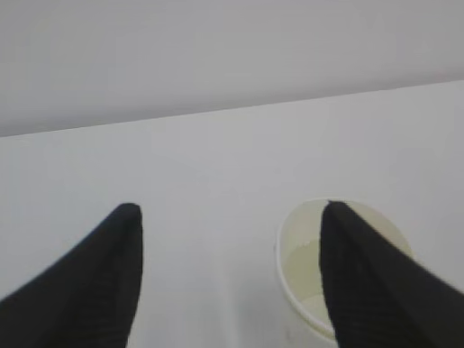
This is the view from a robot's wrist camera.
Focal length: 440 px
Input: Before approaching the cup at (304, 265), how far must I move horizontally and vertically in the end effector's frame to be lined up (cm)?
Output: 4.0 to the right and 8.5 down
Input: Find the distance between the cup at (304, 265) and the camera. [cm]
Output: 23.6
